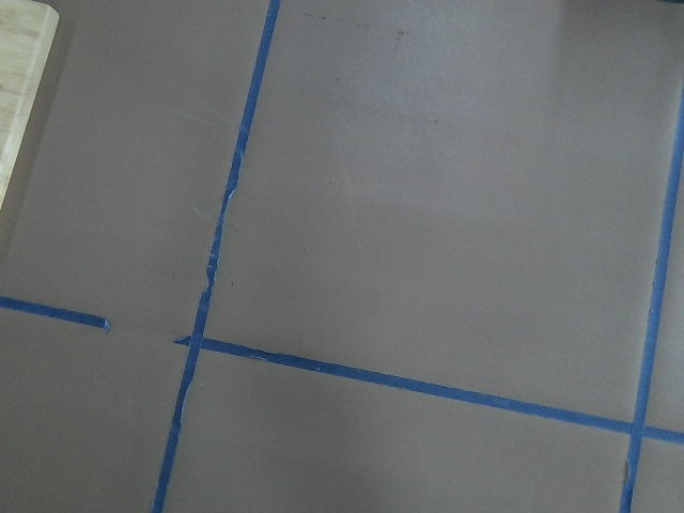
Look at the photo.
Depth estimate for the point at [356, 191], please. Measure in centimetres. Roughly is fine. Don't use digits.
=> forty-six centimetres
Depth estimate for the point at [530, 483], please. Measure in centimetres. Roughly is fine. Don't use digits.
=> forty-three centimetres
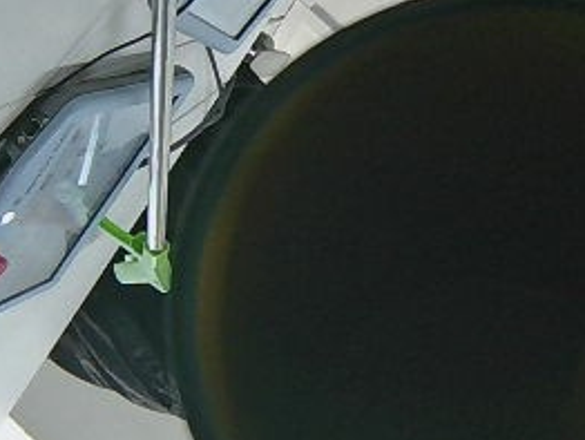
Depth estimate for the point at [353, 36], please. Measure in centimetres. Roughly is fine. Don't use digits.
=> eleven centimetres
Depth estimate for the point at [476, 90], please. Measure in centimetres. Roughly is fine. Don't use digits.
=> twelve centimetres
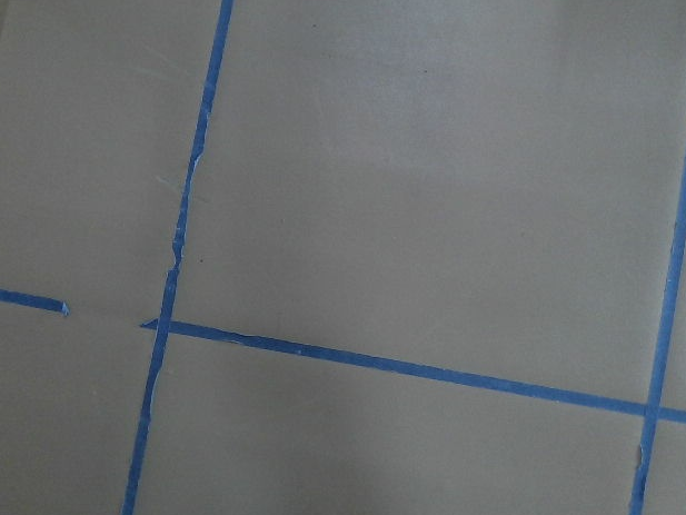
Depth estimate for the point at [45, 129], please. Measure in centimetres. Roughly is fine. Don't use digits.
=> forty-three centimetres
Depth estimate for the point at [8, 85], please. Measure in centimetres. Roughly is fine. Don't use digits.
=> forty-three centimetres
